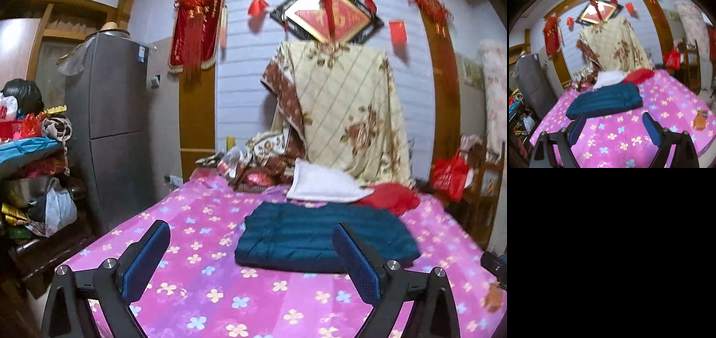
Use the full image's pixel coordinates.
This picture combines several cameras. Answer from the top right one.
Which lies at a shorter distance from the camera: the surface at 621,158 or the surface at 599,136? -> The surface at 621,158.
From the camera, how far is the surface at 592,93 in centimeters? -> 61.2 cm.
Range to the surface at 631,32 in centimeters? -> 87.4 cm.
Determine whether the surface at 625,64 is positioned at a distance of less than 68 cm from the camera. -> No.
